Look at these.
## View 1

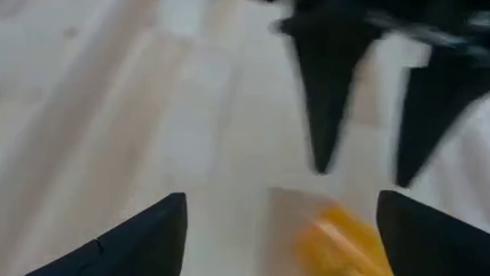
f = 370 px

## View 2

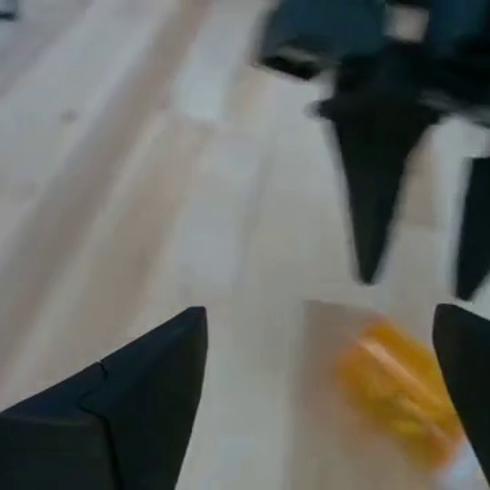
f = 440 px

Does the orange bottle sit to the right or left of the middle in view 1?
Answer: Right
